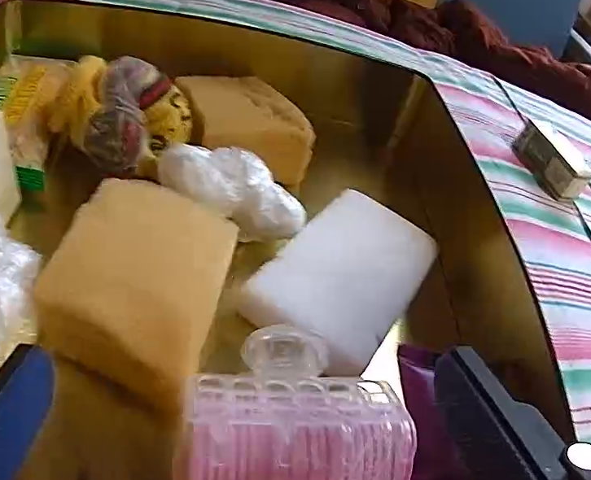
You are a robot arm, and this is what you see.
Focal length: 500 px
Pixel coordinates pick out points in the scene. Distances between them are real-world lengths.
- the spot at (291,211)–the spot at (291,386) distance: 9.0 centimeters
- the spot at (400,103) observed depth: 30.9 centimeters
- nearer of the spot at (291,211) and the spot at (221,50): the spot at (291,211)
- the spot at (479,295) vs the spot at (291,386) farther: the spot at (479,295)
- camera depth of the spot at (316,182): 27.7 centimeters
